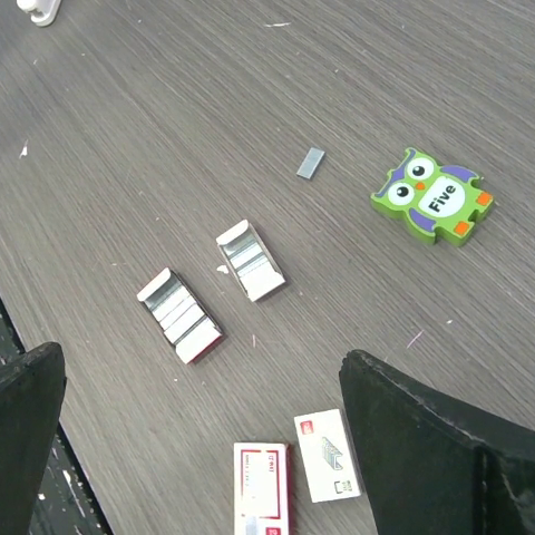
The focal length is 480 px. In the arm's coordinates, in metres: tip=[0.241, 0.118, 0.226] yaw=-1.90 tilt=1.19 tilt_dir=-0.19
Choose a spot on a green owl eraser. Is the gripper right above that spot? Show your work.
Green owl eraser: at (431, 195)
Where the gripper would land: (297, 381)
Gap right in the picture ≈ 0.103 m
Gap up in the picture ≈ 0.123 m
Picture right, in the arm's axes = (cos(yaw), sin(yaw)) = (cos(-1.90), sin(-1.90)) = (-0.323, -0.946)
Picture up, in the arm's axes = (-sin(yaw), cos(yaw)) = (0.946, -0.323)
Move = gap right · picture right + gap up · picture up = 0.103 · (-0.323, -0.946) + 0.123 · (0.946, -0.323) = (0.083, -0.137) m
Target = tip + move = (0.241, 0.118) + (0.083, -0.137) = (0.324, -0.019) m
Distance to move = √(0.083² + (-0.137)²) = 0.160 m
Lined up (within 0.02 m)? 0.160 ≥ 0.02, so no
